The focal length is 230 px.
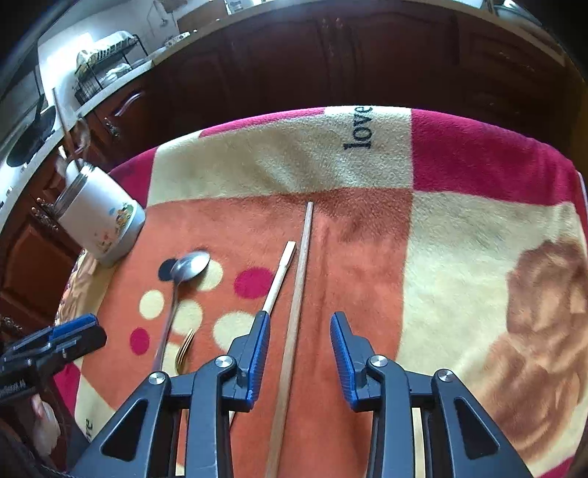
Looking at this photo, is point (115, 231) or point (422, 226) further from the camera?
point (115, 231)

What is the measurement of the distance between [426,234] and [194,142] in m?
0.278

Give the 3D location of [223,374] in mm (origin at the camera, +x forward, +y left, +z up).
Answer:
(72, 26, -41)

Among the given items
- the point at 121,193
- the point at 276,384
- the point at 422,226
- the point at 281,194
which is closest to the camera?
the point at 276,384

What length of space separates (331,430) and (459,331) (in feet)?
0.344

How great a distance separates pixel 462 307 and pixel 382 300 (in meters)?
0.062

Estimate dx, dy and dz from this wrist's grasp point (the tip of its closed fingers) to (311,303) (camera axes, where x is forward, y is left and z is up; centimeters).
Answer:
(2.7, -1.0, 0.7)

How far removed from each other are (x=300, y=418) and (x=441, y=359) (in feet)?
0.318

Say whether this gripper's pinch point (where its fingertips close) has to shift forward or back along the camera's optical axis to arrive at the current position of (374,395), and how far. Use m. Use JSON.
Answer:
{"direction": "back", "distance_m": 0.064}

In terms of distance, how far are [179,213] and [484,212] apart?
0.318 metres

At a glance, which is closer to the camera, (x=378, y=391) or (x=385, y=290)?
(x=378, y=391)

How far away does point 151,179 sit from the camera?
27.3cm

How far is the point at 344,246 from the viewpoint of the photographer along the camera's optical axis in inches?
6.72

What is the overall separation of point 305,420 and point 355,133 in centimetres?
23.1

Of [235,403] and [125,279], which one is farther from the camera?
[125,279]

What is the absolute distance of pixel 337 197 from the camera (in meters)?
0.185

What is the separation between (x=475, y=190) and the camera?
0.144 meters

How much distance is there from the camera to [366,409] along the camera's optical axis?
0.065 metres

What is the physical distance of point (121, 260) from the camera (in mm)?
245

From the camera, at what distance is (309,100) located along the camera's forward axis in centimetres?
73.2

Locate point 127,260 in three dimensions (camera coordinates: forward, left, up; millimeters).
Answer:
(240, 223, 2)

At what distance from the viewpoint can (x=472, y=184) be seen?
0.145 m

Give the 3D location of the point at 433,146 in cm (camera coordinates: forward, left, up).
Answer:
(15.5, -12.2, 10.2)

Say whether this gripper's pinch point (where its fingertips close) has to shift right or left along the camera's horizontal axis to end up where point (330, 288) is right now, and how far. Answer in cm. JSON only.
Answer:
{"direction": "right", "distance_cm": 2.4}

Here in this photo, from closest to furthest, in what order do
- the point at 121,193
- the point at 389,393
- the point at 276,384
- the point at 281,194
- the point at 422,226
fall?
the point at 389,393 < the point at 276,384 < the point at 422,226 < the point at 281,194 < the point at 121,193

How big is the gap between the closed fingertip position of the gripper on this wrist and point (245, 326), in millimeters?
50

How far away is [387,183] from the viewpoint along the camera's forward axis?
0.171 m
